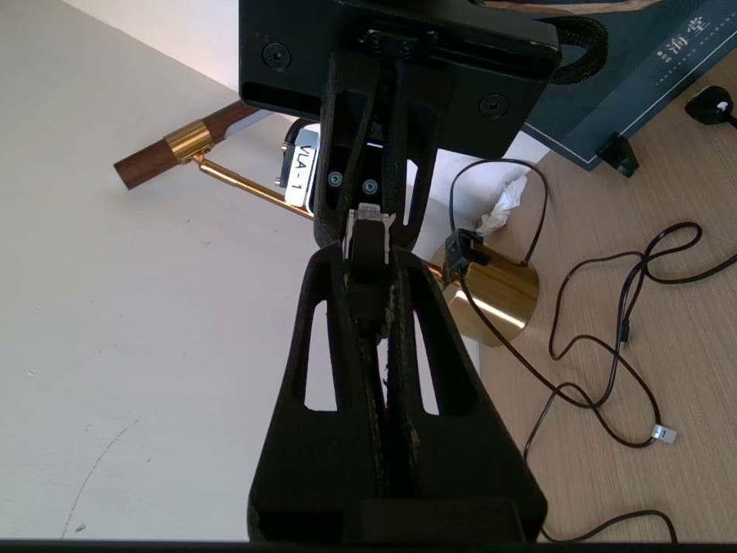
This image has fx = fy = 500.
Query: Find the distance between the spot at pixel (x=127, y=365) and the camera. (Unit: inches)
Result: Looks like 18.4 inches.
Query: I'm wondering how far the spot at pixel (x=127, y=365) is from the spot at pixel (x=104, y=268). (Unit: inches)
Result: Around 4.7 inches, point to point.
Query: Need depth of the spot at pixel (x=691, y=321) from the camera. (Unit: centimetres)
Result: It's about 43.4 centimetres away.
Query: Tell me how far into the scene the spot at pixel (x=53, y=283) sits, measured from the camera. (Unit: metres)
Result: Maybe 0.480 metres.
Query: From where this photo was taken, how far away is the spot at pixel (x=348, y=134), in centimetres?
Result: Approximately 16.0 centimetres.
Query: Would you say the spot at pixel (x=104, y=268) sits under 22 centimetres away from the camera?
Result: nope
